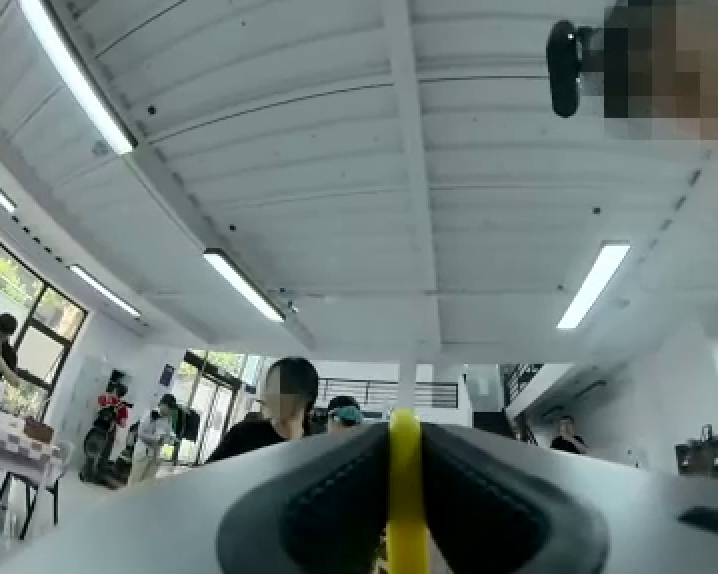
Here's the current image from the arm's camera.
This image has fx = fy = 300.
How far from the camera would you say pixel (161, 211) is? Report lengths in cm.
250 cm

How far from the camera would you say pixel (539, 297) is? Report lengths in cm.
272 cm

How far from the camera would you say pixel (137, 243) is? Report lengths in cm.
298 cm

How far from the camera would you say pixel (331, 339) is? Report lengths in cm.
430 cm

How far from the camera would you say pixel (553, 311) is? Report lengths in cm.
290 cm

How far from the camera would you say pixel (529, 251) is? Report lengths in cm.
225 cm

